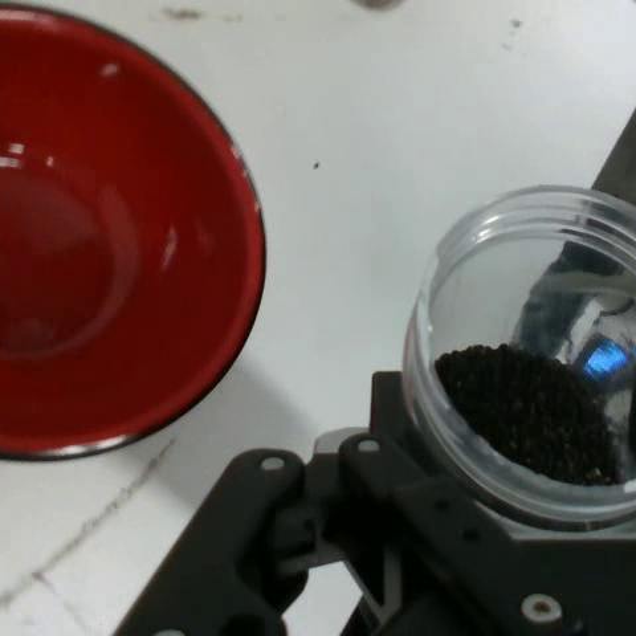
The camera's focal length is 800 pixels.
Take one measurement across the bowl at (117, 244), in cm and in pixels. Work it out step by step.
Physical size ≈ 14.3 cm
Edges: (116, 35), (116, 445)
Apparent size = 445 - 35 = 410 px
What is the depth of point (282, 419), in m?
0.370
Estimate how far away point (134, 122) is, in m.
0.308
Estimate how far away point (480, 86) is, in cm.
47.2
